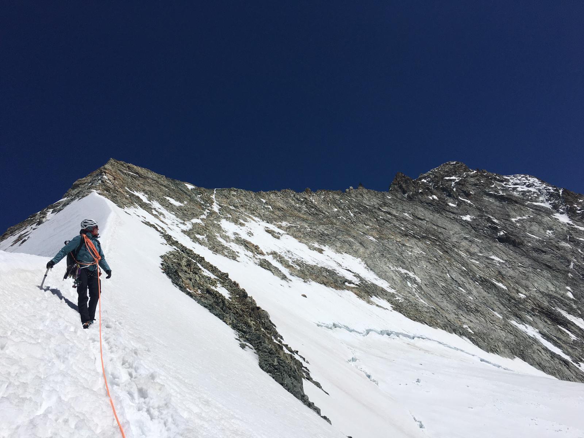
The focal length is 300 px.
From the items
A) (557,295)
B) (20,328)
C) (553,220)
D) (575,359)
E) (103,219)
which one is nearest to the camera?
(20,328)

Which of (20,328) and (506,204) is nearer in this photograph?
(20,328)

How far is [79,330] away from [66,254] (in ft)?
6.07

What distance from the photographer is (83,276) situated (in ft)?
19.2

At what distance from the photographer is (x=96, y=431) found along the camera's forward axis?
3229mm

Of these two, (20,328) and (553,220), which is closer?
(20,328)

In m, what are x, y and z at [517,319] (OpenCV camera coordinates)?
(32.26, 14.36, 42.44)

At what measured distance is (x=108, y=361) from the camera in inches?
182

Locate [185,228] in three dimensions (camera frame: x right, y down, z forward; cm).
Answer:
(-1127, 98, 3125)

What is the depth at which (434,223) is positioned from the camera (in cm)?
7050

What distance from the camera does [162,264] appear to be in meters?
14.1

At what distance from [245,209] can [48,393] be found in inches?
1848

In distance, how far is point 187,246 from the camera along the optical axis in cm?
2444

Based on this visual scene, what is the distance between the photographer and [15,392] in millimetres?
3180

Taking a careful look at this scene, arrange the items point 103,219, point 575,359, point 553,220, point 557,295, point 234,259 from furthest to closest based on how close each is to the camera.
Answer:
point 553,220
point 557,295
point 575,359
point 234,259
point 103,219

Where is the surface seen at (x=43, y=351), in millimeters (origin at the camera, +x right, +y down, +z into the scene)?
(-3514, 1872, 4188)

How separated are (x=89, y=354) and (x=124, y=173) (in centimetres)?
3832

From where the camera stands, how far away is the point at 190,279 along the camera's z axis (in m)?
14.1

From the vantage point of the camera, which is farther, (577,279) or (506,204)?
(506,204)

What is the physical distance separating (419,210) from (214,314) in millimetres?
73048

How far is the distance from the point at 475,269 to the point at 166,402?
6052 centimetres

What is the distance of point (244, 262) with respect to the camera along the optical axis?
98.1 feet

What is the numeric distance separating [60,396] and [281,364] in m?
6.44
